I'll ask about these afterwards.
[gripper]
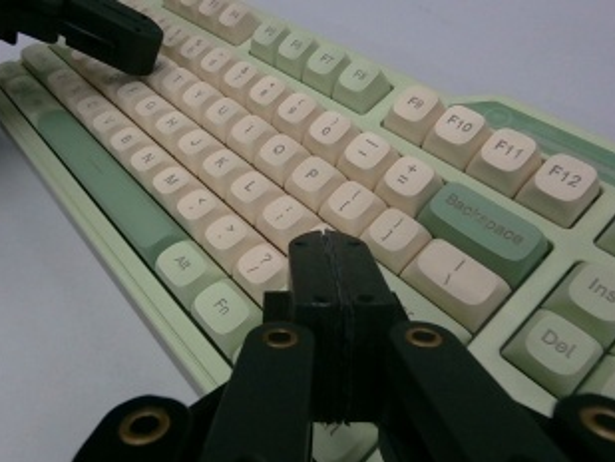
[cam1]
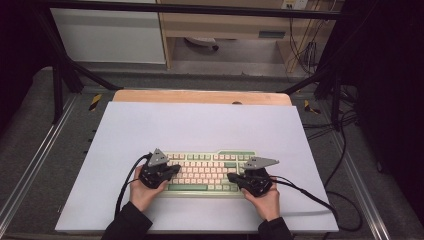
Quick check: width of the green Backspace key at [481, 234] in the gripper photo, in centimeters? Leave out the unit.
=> 1.8
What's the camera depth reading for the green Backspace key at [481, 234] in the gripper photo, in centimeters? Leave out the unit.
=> 13.0
